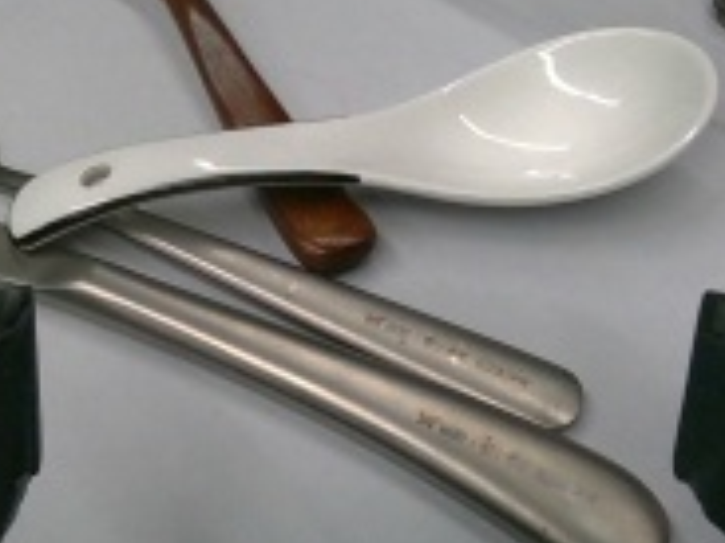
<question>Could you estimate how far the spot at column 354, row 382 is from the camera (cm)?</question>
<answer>14.2 cm</answer>
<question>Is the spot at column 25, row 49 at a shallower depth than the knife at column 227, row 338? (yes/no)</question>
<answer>No</answer>
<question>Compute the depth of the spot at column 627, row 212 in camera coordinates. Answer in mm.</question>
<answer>170 mm</answer>
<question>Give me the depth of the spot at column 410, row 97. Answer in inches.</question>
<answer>7.5 in</answer>
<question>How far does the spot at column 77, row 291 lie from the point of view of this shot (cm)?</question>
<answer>15.4 cm</answer>
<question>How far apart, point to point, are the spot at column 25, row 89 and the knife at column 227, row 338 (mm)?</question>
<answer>95 mm</answer>
